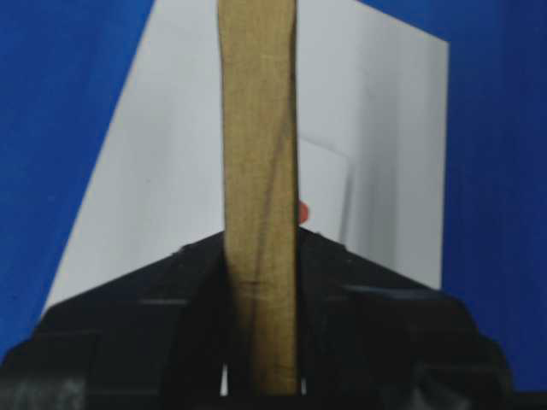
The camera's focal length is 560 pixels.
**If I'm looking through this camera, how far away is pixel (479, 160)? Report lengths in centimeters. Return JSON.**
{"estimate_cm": 43}

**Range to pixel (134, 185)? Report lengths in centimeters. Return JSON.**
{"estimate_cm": 33}

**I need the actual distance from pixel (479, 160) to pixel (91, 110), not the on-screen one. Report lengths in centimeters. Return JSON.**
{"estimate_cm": 29}

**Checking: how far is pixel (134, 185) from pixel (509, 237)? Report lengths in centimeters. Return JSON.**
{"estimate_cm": 28}

